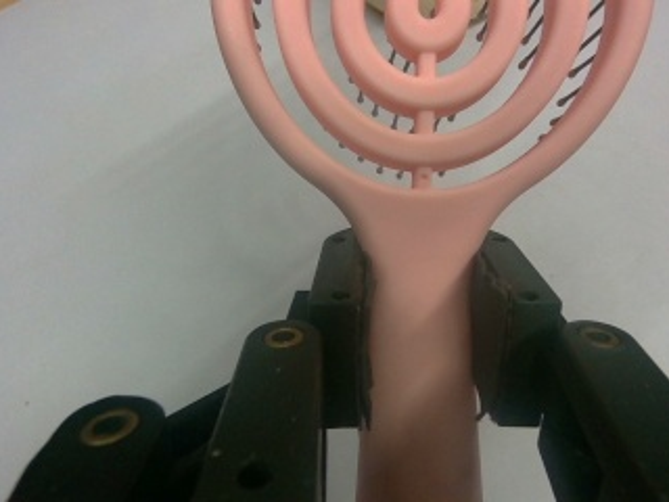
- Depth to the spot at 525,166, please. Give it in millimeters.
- Around 72 mm.
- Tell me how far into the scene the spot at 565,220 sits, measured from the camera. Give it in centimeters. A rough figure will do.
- Its depth is about 19 cm.
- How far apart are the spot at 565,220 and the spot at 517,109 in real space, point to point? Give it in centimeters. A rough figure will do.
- Close to 14 cm.
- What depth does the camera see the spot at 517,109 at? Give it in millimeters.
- Around 67 mm.
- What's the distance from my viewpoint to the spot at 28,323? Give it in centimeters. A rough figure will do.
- Roughly 19 cm.
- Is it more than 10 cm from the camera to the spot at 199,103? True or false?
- true
